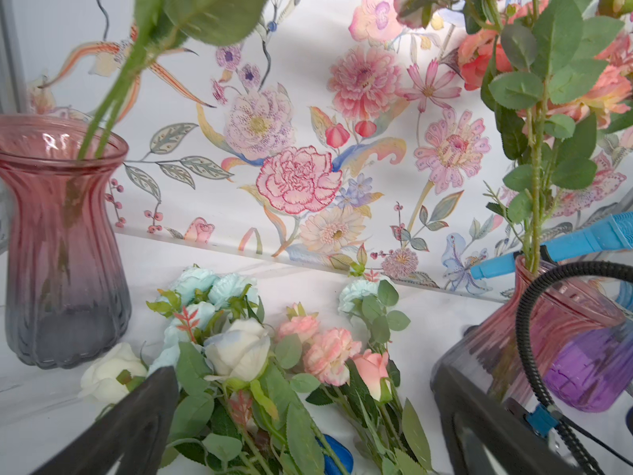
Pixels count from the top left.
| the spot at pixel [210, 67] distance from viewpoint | 40 centimetres |
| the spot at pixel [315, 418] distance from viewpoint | 31 centimetres |
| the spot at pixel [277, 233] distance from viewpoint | 55 centimetres |
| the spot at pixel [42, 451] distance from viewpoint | 22 centimetres |
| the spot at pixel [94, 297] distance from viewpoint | 26 centimetres |
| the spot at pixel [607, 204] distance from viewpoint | 65 centimetres |
